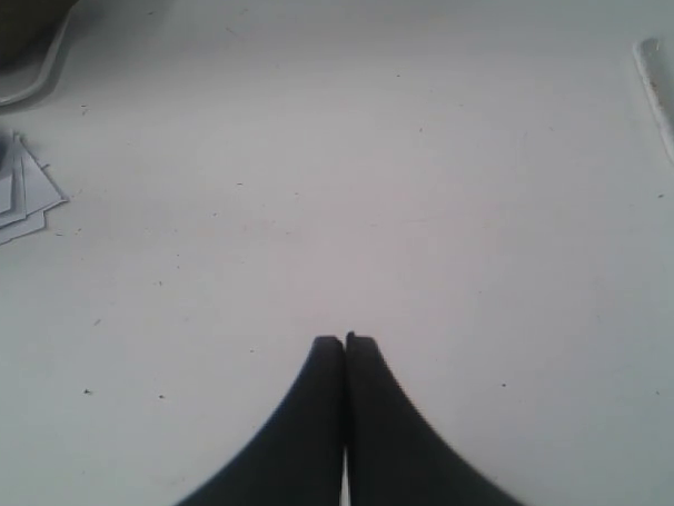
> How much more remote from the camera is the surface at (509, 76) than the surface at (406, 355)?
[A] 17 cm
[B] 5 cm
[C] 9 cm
[A]
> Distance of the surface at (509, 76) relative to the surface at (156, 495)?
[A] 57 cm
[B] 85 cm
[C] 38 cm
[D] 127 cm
[C]
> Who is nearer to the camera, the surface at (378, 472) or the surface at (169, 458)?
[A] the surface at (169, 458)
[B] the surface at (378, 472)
[B]
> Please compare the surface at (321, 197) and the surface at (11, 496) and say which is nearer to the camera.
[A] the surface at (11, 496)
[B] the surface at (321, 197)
[A]
